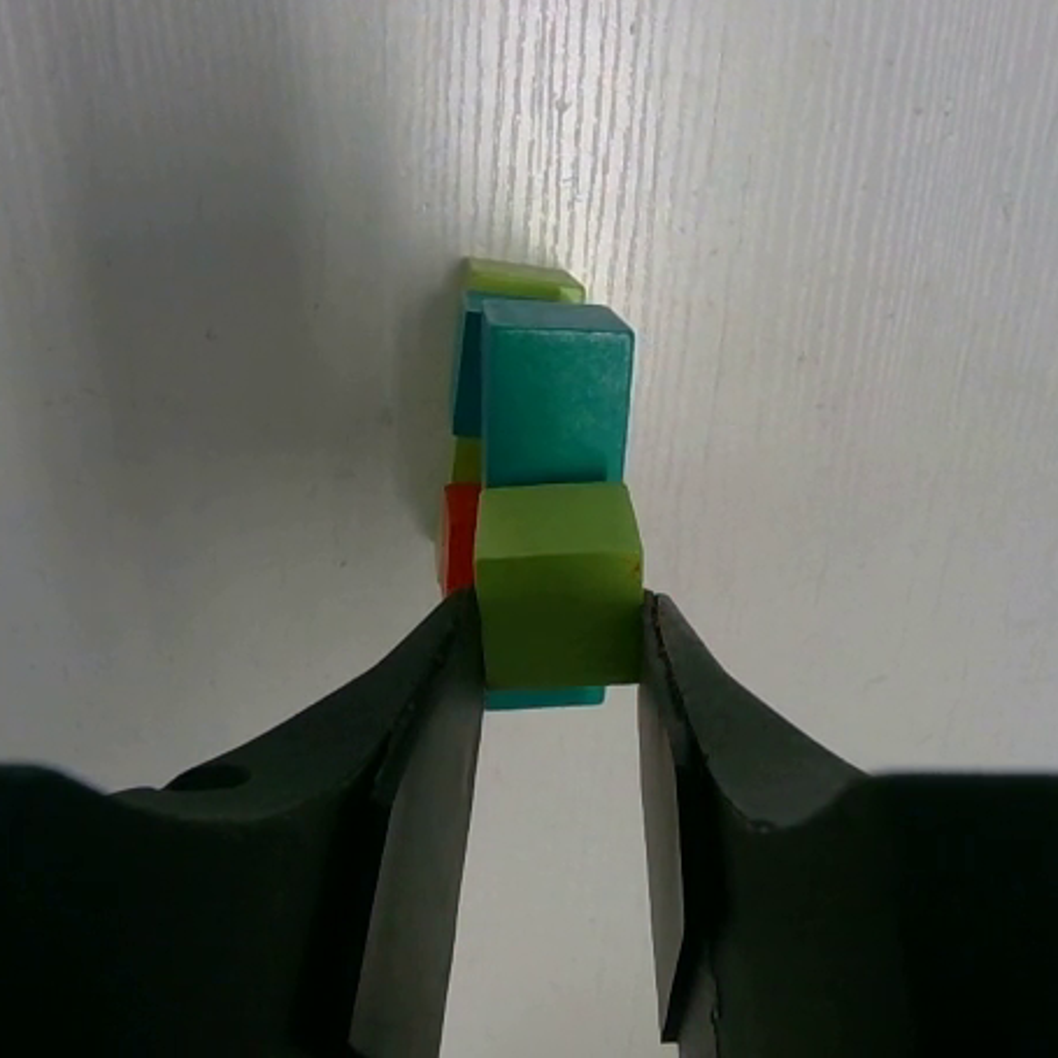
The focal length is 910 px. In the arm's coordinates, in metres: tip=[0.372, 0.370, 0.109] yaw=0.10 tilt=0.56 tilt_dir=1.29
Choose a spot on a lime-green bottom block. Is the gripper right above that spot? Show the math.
Lime-green bottom block: at (559, 552)
Spot straight below the gripper: (564, 615)
Offset right in the image: about -0.002 m
Offset up in the image: about 0.015 m
Image right, in the arm's axes = (cos(yaw), sin(yaw)) = (cos(0.10), sin(0.10)) = (0.995, 0.100)
Image up, in the arm's axes = (-sin(yaw), cos(yaw)) = (-0.100, 0.995)
Move = offset right * image right + offset up * image up = -0.002 * (0.995, 0.100) + 0.015 * (-0.100, 0.995) = (-0.003, 0.015) m
Goal = tip + move = (0.372, 0.370) + (-0.003, 0.015) = (0.369, 0.385) m
Length of the move = sqrt((-0.003)^2 + 0.015^2) = 0.015 m
Lined up (within 0.02 m)? 0.015 < 0.02, so yes
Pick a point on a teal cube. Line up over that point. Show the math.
Teal cube: at (559, 359)
Spot straight below the gripper: (564, 615)
Offset right in the image: about 0.002 m
Offset up in the image: about 0.039 m
Image right, in the arm's axes = (cos(yaw), sin(yaw)) = (cos(0.10), sin(0.10)) = (0.995, 0.100)
Image up, in the arm's axes = (-sin(yaw), cos(yaw)) = (-0.100, 0.995)
Move = offset right * image right + offset up * image up = 0.002 * (0.995, 0.100) + 0.039 * (-0.100, 0.995) = (-0.002, 0.039) m
Goal = tip + move = (0.372, 0.370) + (-0.002, 0.039) = (0.370, 0.409) m
Length of the move = sqrt((-0.002)^2 + 0.039^2) = 0.039 m
Lined up already (within 0.02 m)? 0.039 >= 0.02, so no
